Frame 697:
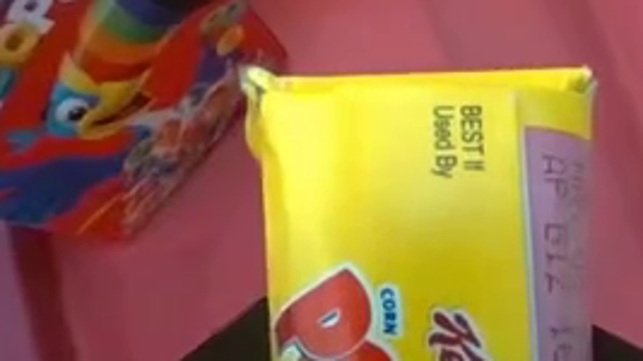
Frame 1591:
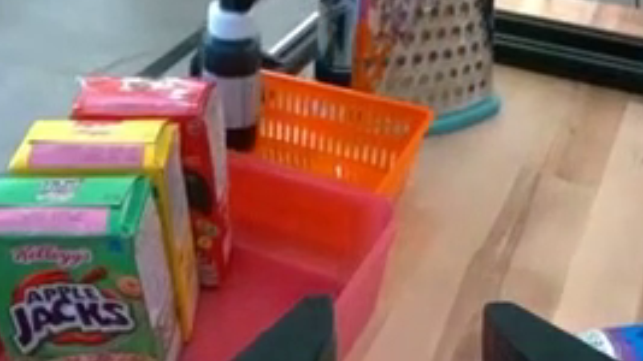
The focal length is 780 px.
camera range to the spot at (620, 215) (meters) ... 0.532
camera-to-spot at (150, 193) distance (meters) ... 0.358
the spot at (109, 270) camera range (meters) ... 0.339
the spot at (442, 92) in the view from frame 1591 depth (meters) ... 0.606
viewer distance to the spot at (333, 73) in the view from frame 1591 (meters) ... 0.615
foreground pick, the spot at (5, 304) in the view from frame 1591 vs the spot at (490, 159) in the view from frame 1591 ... spot at (5, 304) in the view from frame 1591
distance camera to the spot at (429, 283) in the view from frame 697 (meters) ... 0.075
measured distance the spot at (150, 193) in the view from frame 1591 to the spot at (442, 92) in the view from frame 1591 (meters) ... 0.310
